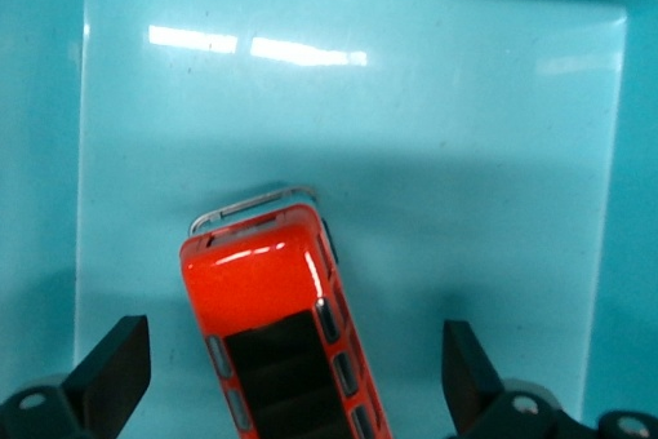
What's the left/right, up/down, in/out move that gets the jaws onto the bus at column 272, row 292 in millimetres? left 7 millimeters, up 19 millimeters and back 13 millimeters
